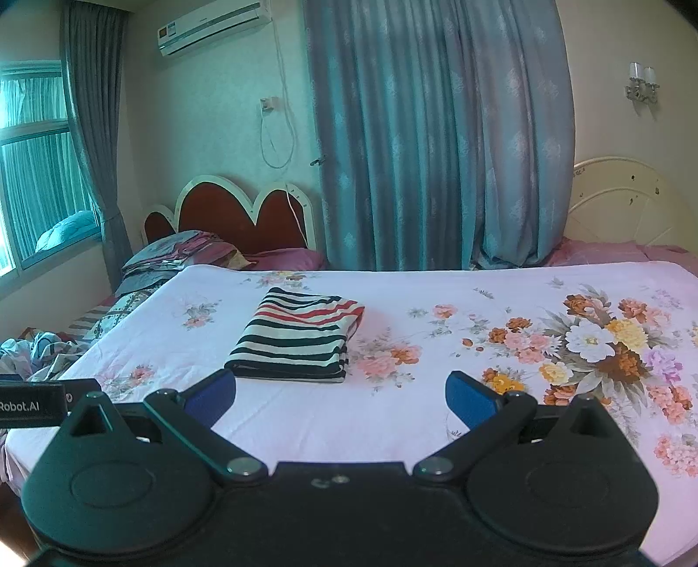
**Is the bedsheet at <415, 415> or the point at <527, 79> the nearer one?**
The bedsheet at <415, 415> is in front.

**the depth at the point at <563, 139>?**
Somewhere near 4.2 feet.

**I want to know how far the point at <270, 159> is from the camera.**
Estimated at 6.1 feet.

